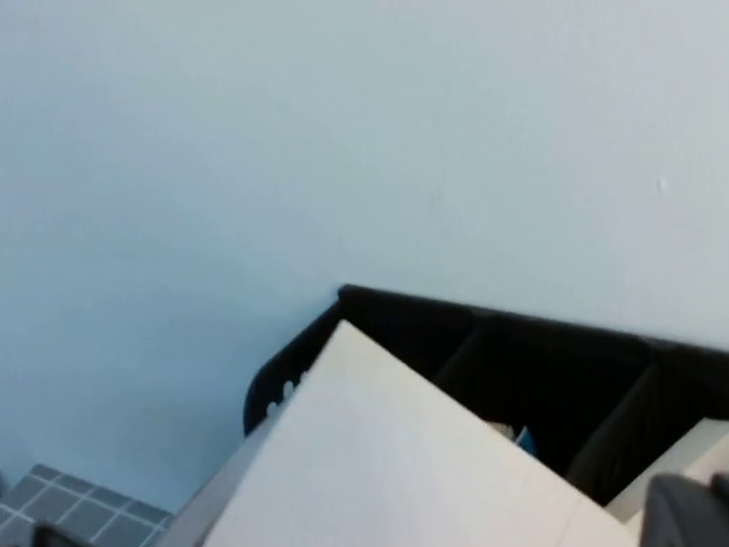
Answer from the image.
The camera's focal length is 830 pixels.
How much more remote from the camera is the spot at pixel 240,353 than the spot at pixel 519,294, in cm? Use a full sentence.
Along the optical axis, the spot at pixel 240,353 is offset behind the spot at pixel 519,294 by 13.2 cm.
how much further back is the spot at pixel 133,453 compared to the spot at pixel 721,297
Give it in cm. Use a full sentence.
The depth of the spot at pixel 133,453 exceeds that of the spot at pixel 721,297 by 31.8 cm.
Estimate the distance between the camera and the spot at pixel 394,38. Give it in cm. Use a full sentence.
The spot at pixel 394,38 sits 35.2 cm from the camera.
